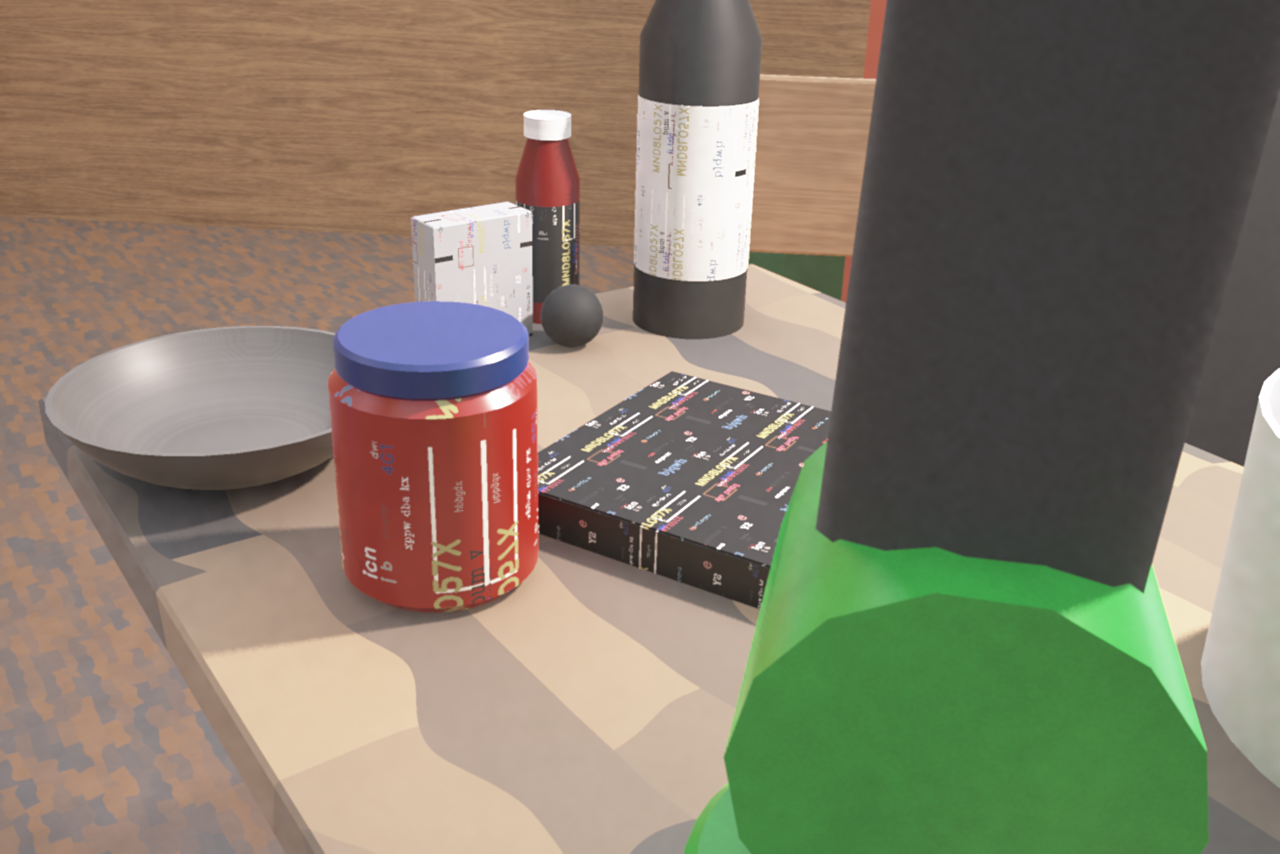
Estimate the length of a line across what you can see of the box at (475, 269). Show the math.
Actual size ≈ 7.4 cm
Edges: (414, 270), (531, 269)
Size in pixels = √((531 - 414)² + (270 - 269)²) = 117 px
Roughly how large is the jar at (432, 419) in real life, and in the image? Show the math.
Actual size ≈ 13.0 cm
Edges: (430, 301), (437, 612)
Size in pixels = √((437 - 430)² + (612 - 301)²) = 311 px
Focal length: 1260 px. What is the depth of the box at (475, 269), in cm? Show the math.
Distance = focal length × actual size / size in pixels = 1260 × 7.4 / 117 = 79.7 cm
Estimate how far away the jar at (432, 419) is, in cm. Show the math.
Distance = focal length × actual size / size in pixels = 1260 × 13.0 / 311 = 52.7 cm
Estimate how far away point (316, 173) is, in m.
4.050
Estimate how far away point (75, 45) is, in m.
3.940
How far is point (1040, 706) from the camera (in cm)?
25.3
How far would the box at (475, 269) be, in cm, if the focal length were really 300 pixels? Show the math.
Distance = focal length × actual size / size in pixels = 300 × 7.4 / 117 = 19.0 cm
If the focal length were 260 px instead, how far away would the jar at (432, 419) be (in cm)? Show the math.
Distance = focal length × actual size / size in pixels = 260 × 13.0 / 311 = 10.9 cm
